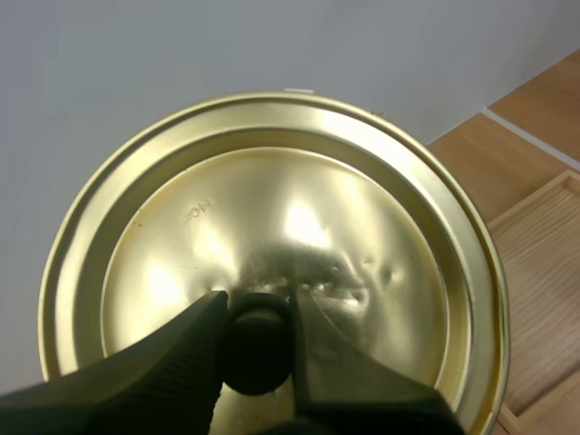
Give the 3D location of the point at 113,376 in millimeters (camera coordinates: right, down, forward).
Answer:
(-33, 29, 64)

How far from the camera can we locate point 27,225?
275 millimetres

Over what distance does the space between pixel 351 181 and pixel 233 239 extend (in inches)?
2.00

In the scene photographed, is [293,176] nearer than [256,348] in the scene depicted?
No

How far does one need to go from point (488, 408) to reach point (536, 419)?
24.6cm

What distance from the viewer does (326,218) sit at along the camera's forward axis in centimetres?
13.6

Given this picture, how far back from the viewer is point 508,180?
45.3 centimetres

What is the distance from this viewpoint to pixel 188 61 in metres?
0.26

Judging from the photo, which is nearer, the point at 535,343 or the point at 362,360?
the point at 362,360

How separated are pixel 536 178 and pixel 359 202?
422 mm

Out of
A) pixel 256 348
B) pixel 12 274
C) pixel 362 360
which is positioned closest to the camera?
pixel 362 360

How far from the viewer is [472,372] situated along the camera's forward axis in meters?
0.12

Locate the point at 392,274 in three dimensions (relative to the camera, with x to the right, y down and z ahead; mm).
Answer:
(37, 22, 134)

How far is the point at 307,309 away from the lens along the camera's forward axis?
0.344 ft

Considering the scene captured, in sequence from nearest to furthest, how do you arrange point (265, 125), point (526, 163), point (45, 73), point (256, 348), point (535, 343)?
point (256, 348) < point (265, 125) < point (45, 73) < point (535, 343) < point (526, 163)

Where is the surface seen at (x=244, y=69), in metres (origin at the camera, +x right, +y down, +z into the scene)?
(-0.042, -0.119, 0.283)

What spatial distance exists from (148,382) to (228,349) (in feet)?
0.15

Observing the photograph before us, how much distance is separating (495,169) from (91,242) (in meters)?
0.48

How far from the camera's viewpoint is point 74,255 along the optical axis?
135 mm

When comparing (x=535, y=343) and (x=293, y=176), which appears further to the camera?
(x=535, y=343)

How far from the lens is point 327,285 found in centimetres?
13.5

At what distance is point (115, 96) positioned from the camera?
0.803 ft

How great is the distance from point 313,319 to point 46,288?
107mm
